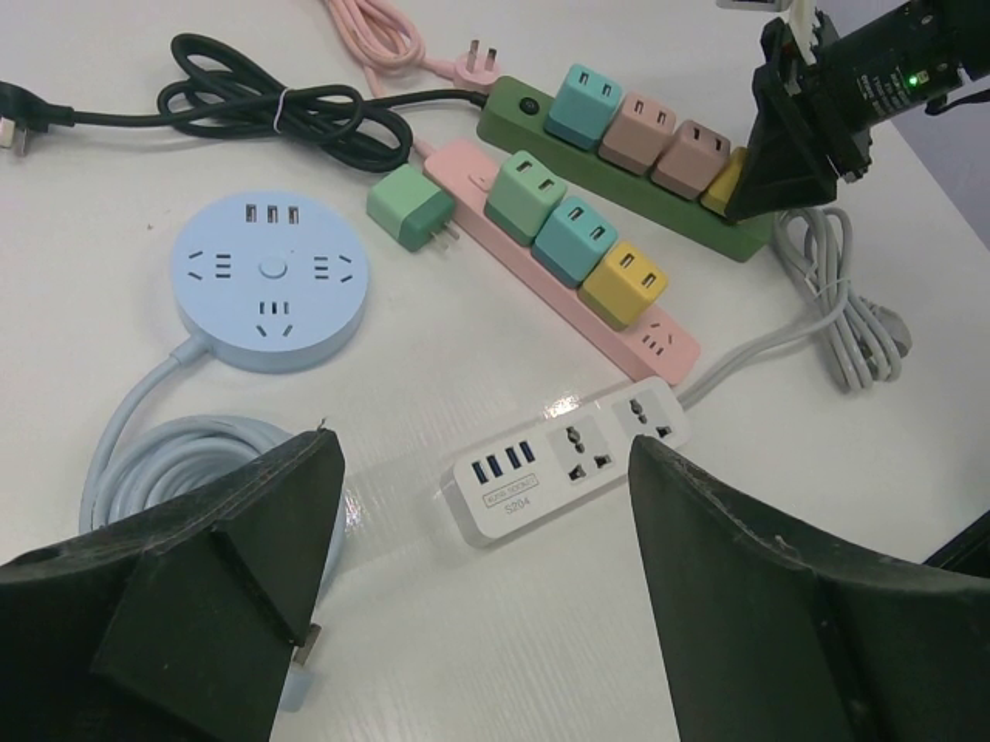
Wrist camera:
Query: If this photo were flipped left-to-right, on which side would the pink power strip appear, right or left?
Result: Left.
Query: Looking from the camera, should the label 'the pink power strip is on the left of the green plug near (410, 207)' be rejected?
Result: Yes.
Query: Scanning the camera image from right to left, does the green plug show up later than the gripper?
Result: Yes.
